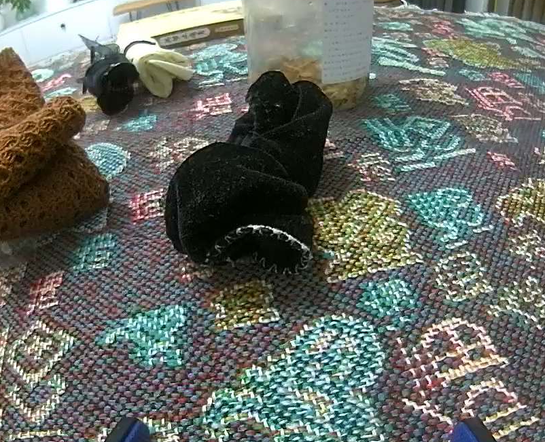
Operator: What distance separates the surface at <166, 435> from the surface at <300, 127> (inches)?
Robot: 5in.
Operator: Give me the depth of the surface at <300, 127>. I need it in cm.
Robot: 18cm.
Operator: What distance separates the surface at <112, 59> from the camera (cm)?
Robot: 29cm.
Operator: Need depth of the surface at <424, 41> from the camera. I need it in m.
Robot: 0.40m.
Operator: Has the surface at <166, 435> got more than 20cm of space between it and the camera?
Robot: No.
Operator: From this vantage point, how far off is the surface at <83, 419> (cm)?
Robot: 12cm.
